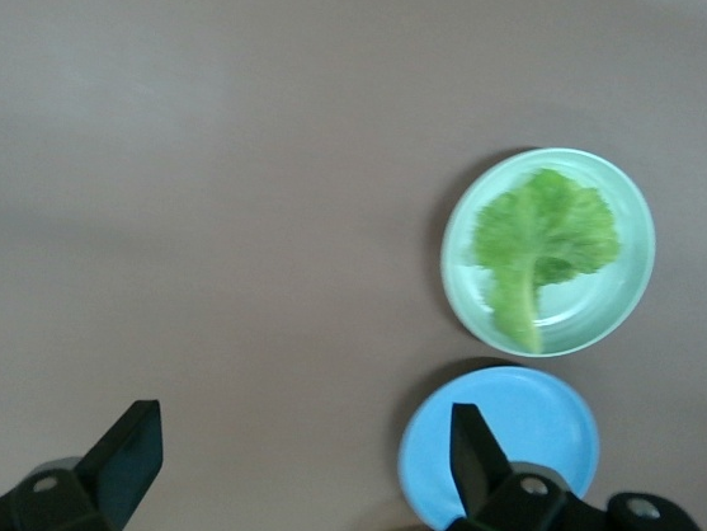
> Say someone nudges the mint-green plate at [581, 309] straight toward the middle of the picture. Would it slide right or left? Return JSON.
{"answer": "left"}
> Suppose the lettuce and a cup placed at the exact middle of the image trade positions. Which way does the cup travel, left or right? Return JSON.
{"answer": "right"}
